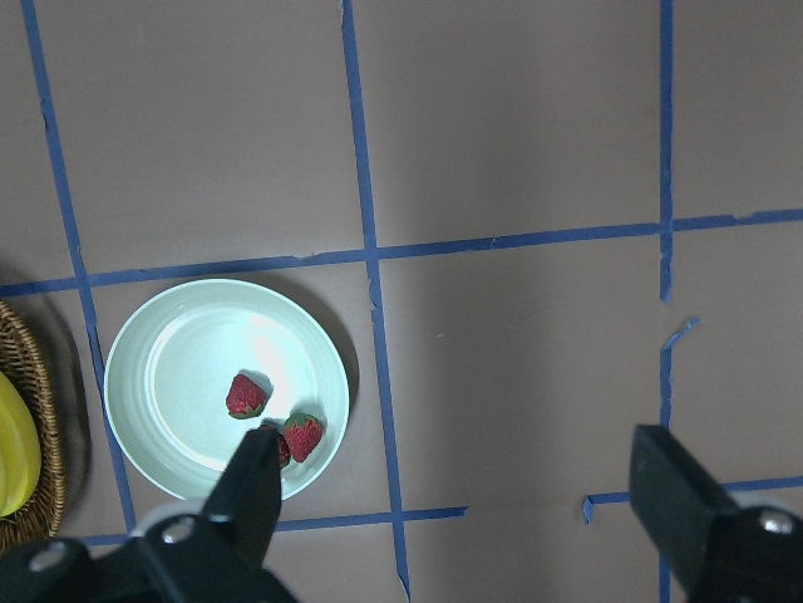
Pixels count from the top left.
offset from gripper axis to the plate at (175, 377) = 21.6 centimeters left, 9.4 centimeters down
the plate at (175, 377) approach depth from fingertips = 31.3 centimeters
